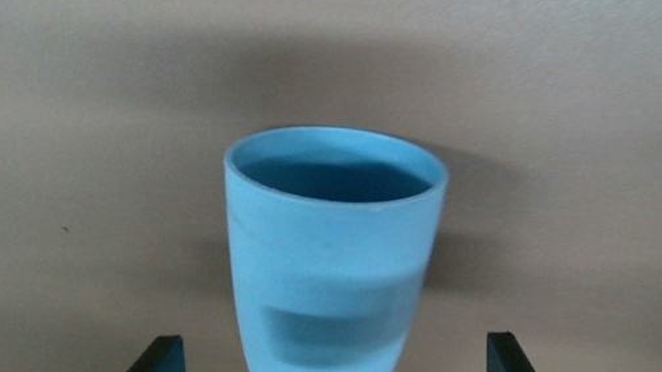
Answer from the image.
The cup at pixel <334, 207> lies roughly 0.046 metres from the fingertips.
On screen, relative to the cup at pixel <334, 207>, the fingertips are lower.
